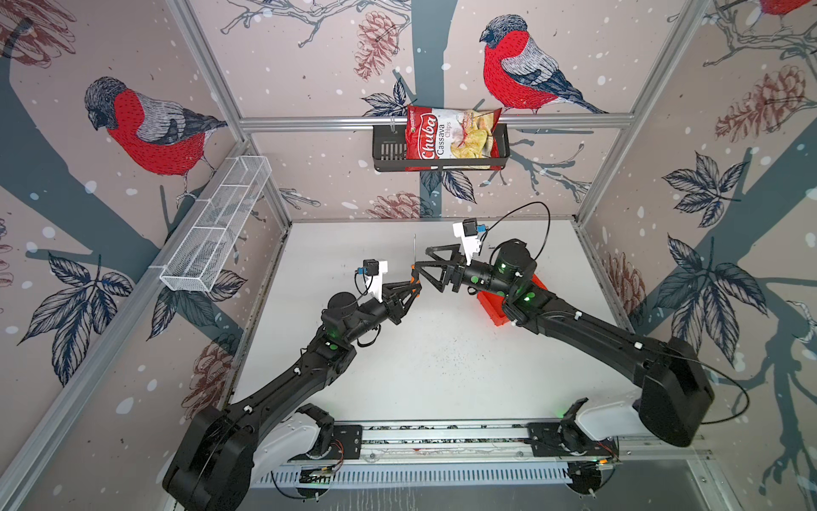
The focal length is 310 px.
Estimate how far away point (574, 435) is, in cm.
65.0
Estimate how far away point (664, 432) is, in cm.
44.2
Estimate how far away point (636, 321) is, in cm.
97.0
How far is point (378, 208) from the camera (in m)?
1.236
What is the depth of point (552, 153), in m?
1.069
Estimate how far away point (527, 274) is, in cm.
55.4
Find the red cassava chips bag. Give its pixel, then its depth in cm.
(444, 135), 88.8 cm
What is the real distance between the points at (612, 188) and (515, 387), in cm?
77.6
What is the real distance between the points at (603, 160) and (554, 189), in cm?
18.2
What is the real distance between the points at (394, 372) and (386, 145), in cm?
67.5
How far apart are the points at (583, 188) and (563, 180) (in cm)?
9.7
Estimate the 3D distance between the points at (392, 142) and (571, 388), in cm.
87.2
